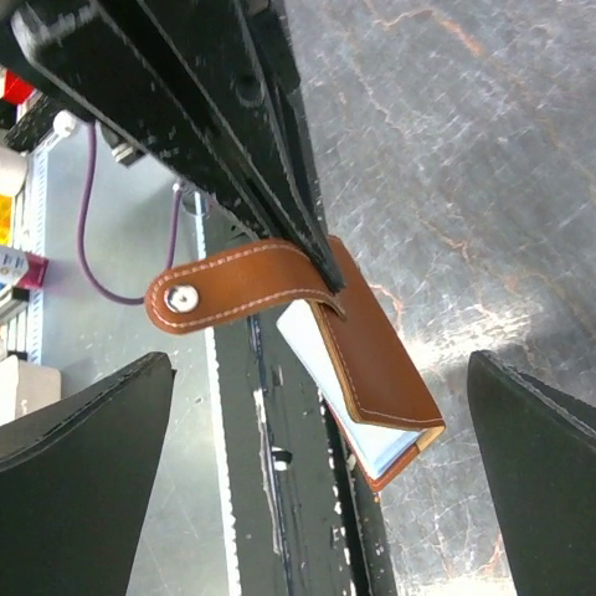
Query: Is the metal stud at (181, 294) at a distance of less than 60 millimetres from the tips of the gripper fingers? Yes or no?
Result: Yes.
